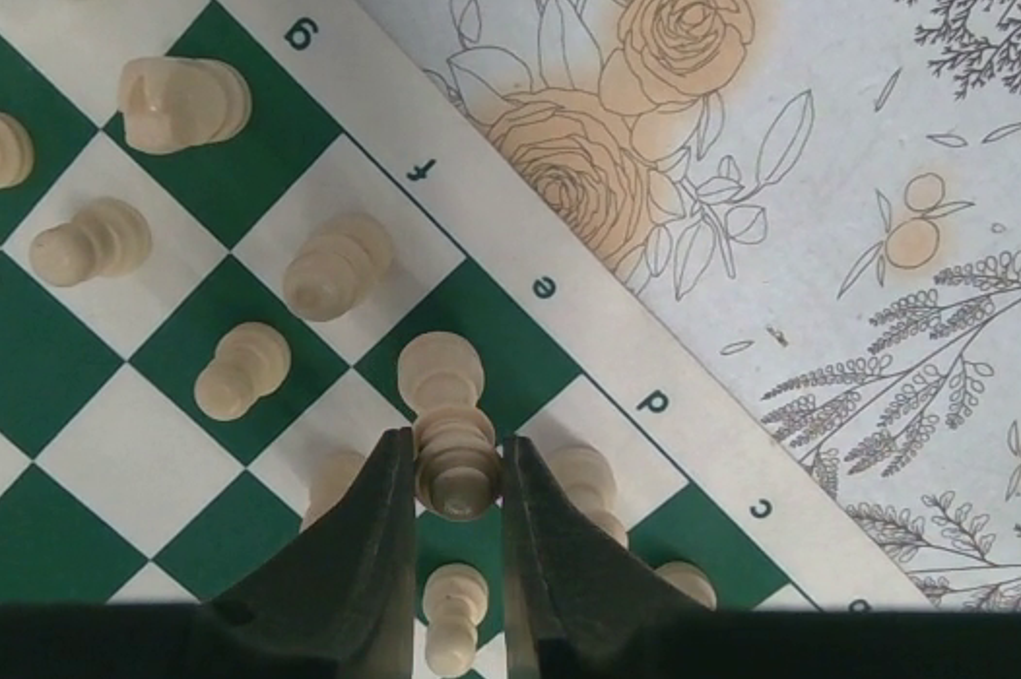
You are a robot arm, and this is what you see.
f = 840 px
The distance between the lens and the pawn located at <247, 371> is 17.3 centimeters.
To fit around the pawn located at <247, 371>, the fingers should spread 1.5 centimeters.
